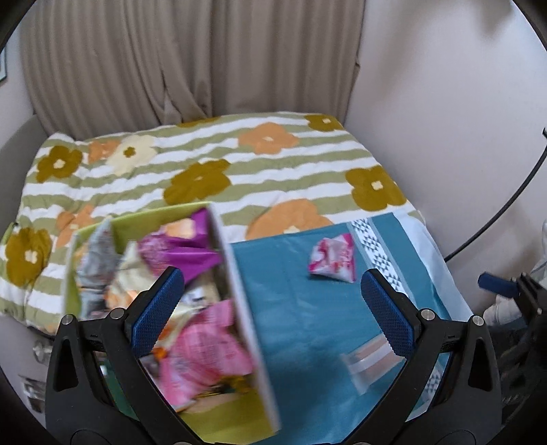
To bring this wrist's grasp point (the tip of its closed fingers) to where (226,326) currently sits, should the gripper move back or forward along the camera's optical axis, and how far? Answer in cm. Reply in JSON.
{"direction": "forward", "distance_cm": 7.7}

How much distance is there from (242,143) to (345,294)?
0.87 m

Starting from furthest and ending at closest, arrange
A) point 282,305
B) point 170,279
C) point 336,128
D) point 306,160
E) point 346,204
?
1. point 336,128
2. point 306,160
3. point 346,204
4. point 282,305
5. point 170,279

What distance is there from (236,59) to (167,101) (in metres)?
0.49

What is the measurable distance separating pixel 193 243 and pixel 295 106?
1.40 metres

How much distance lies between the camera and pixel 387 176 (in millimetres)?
894

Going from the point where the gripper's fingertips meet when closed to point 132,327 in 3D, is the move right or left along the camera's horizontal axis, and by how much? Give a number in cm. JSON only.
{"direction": "left", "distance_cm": 5.2}

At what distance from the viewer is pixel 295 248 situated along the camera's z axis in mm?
418

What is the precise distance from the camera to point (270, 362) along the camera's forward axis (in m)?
0.27

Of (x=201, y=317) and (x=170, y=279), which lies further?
(x=201, y=317)

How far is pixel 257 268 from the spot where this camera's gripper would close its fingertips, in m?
0.26

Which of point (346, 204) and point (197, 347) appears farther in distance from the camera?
point (346, 204)

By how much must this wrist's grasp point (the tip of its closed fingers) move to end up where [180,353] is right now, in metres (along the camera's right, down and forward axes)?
(-0.100, 0.117, 0.041)

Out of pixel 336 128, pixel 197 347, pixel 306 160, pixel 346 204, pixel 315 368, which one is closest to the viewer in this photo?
pixel 197 347

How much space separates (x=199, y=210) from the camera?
0.31 meters

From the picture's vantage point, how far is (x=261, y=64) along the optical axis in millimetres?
1075

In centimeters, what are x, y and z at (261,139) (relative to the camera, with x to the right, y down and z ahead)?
(-6.7, -37.5, 104.1)

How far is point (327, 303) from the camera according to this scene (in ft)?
1.12

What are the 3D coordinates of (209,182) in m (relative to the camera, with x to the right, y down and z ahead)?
(-0.259, -0.116, 0.814)

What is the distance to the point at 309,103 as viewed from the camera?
1.39 m

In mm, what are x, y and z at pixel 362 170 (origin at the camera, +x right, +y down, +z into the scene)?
(419, -192, 918)

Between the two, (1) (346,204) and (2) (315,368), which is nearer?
(2) (315,368)

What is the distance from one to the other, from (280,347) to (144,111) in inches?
56.54

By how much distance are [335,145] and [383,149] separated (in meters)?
0.36

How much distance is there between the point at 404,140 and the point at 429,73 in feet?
1.40

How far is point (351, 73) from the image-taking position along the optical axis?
46.36 inches

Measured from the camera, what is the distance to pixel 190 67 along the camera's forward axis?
95.6 centimetres
